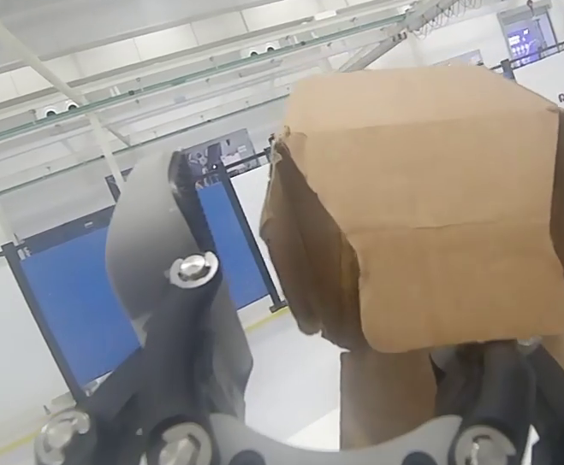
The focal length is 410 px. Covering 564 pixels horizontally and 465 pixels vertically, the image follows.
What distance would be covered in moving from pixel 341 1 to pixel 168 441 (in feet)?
22.054

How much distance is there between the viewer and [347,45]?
5.865m

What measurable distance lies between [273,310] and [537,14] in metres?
5.759

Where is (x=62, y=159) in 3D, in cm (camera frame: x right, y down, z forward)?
(-275.5, -92.8, 541.5)

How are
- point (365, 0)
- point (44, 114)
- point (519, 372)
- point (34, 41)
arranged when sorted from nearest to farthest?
point (519, 372) → point (34, 41) → point (44, 114) → point (365, 0)

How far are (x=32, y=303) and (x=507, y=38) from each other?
645.1 cm

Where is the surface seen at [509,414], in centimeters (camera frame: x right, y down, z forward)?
(3.8, 3.1, 6.6)

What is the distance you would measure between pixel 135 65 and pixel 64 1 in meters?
1.053

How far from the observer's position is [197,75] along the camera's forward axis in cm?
567.9

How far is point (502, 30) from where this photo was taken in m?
5.434

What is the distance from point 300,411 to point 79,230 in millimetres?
2049

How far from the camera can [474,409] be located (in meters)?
0.067

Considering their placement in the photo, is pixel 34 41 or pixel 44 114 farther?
pixel 44 114

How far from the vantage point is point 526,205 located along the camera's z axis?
0.079 metres

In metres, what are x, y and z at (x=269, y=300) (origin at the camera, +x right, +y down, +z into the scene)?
(-0.094, 0.532, 3.355)

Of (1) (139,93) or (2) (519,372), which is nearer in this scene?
(2) (519,372)

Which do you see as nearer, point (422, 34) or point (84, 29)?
point (84, 29)

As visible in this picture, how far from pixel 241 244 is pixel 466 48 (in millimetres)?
4729

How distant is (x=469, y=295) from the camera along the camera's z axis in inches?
3.05

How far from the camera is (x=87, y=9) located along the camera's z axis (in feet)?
15.420

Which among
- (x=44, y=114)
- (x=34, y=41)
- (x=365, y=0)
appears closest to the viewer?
(x=34, y=41)

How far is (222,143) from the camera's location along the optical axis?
6.038 m

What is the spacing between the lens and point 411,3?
5764mm
